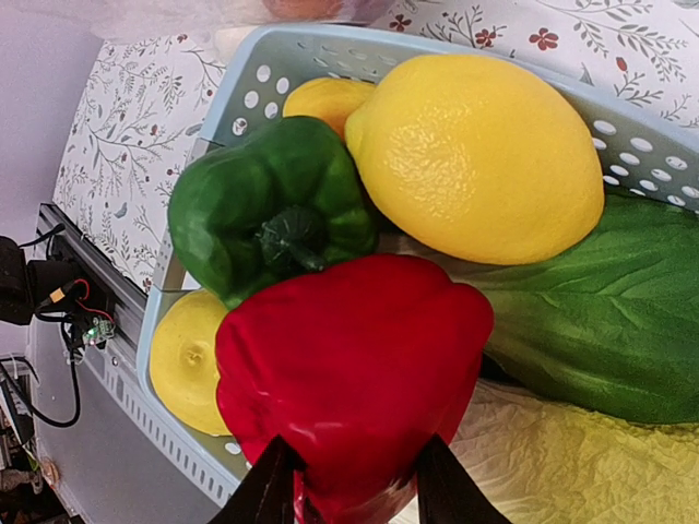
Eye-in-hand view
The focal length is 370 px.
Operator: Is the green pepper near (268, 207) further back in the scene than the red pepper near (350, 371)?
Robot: Yes
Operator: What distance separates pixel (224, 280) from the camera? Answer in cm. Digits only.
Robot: 11.0
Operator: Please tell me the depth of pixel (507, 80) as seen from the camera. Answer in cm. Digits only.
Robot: 8.8
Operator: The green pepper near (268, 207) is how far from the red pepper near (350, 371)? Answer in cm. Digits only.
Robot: 5.5
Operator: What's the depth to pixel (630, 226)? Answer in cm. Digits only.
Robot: 11.1
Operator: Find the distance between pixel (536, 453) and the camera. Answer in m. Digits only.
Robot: 0.107
